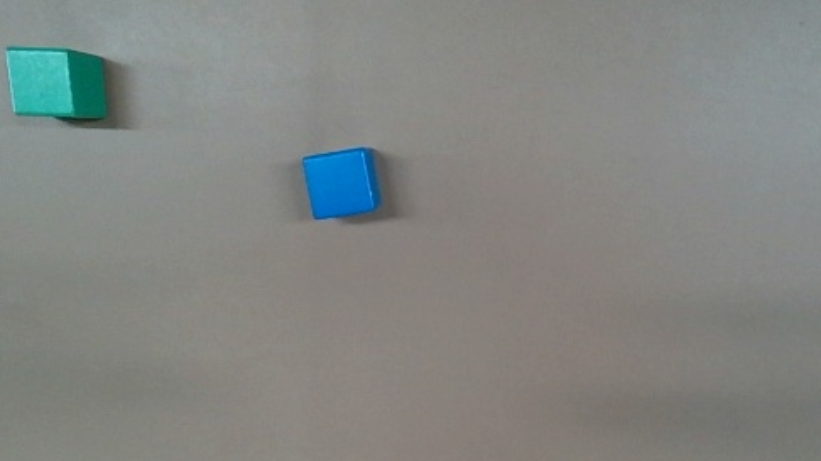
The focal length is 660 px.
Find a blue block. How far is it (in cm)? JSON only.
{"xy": [340, 178], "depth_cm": 51.2}
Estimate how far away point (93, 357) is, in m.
0.606
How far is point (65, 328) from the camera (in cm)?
60.0
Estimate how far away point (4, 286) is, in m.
0.591
